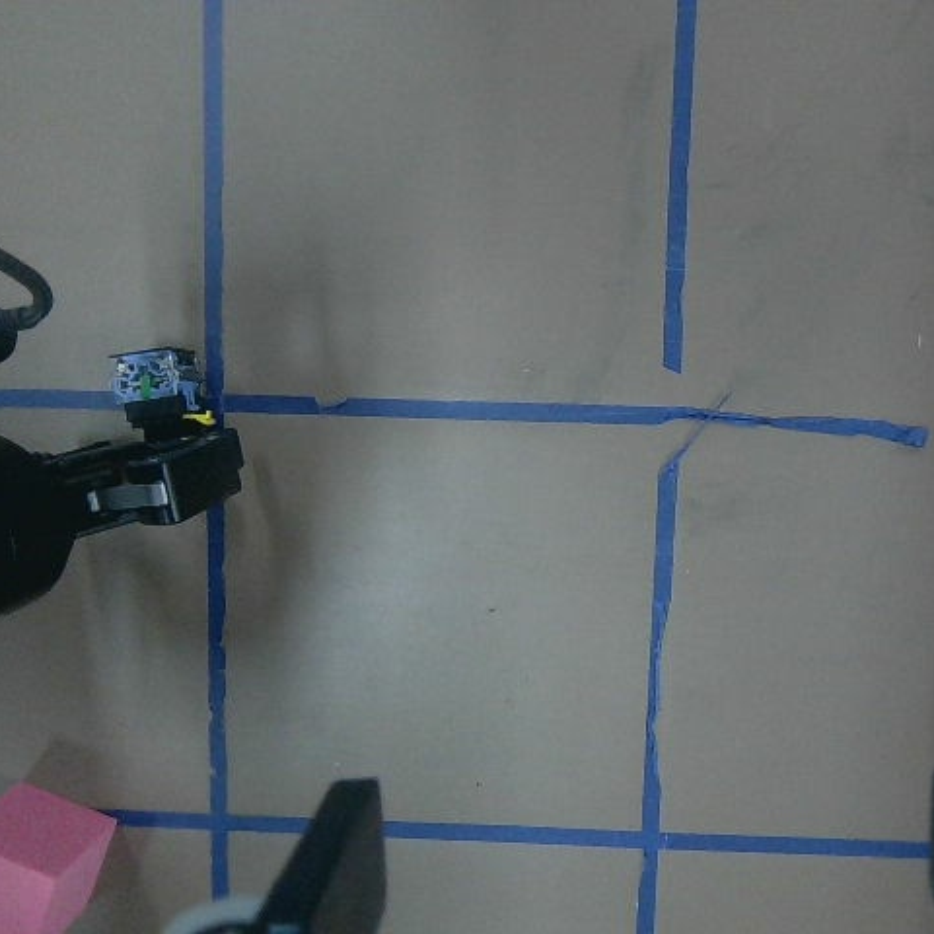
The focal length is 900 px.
How distant is the pink cube @ (32, 851) from the gripper fingertips?
~45.0 centimeters
